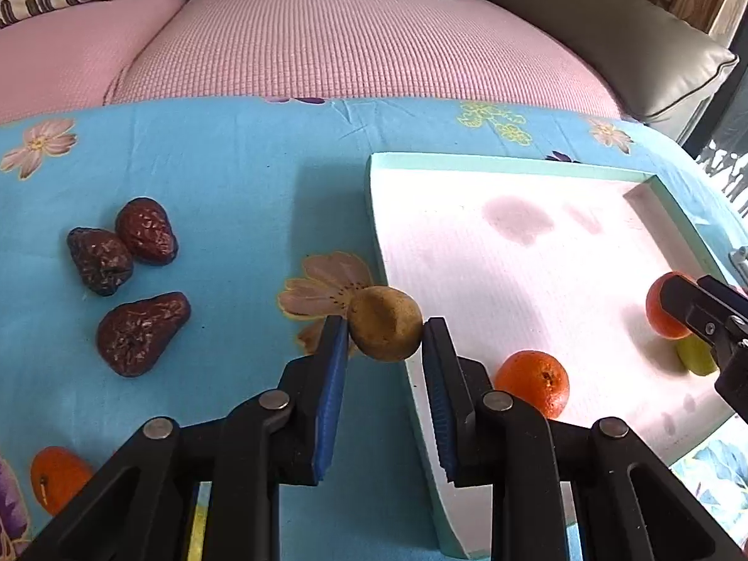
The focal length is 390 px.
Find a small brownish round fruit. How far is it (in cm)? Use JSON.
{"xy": [386, 320], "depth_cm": 11.6}
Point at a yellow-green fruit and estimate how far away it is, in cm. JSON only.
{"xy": [693, 351], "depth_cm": 18.3}
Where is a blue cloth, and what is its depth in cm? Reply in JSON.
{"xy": [260, 186], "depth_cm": 25.2}
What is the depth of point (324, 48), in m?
0.41
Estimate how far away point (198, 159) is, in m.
0.26
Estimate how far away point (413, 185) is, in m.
0.27
